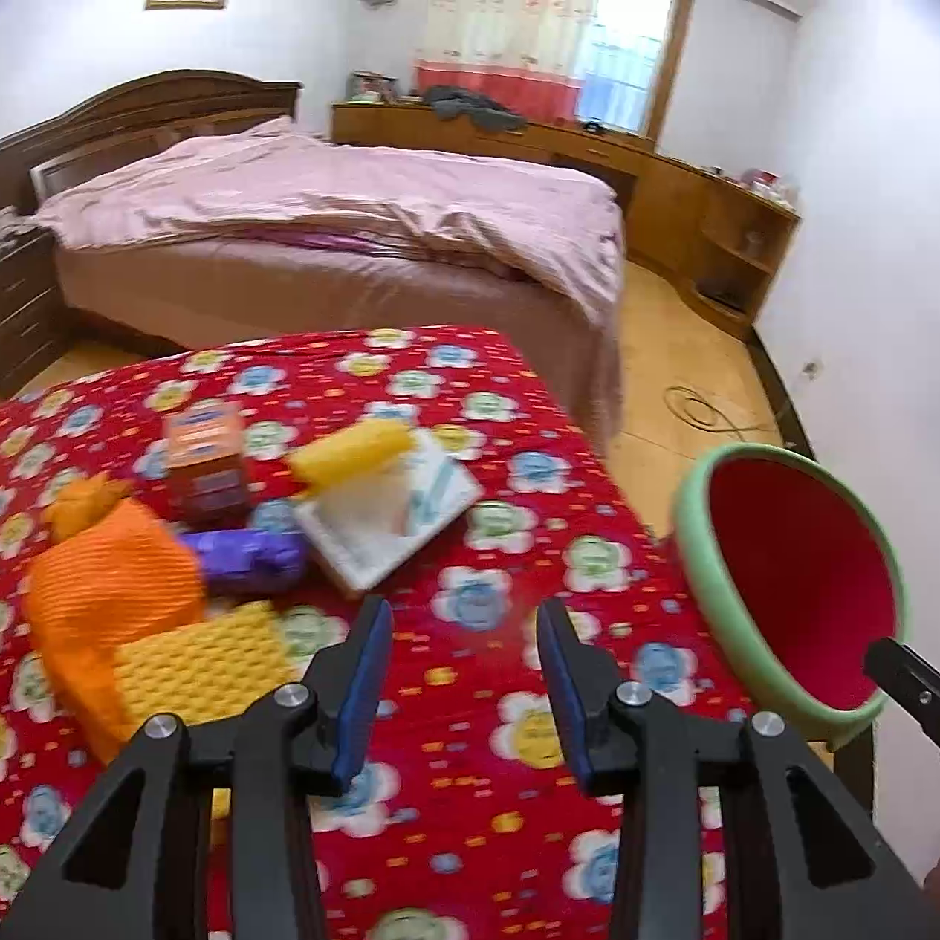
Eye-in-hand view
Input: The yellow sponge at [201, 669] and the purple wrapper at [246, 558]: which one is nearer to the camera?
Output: That's the yellow sponge.
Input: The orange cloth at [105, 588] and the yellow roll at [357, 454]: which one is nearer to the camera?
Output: That's the orange cloth.
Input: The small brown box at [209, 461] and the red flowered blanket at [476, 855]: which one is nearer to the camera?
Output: That's the red flowered blanket.
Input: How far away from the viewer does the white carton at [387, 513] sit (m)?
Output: 0.220 m or so.
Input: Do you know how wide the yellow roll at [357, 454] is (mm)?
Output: roughly 24 mm
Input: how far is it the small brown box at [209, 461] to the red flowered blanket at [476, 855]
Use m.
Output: They're about 0.219 m apart.
